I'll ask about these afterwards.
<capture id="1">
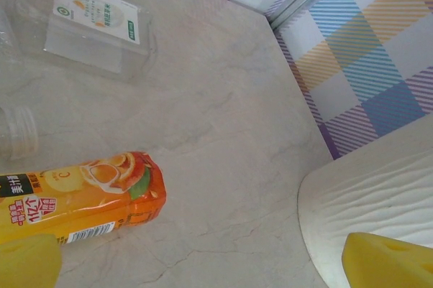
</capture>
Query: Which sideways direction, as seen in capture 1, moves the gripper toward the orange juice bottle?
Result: Left
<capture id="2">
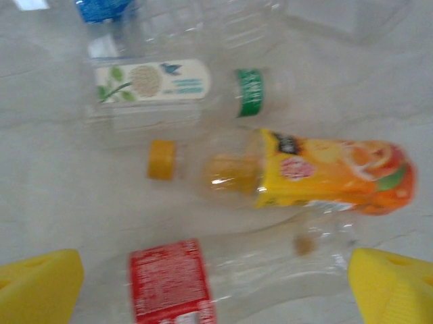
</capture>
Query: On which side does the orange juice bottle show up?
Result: Right
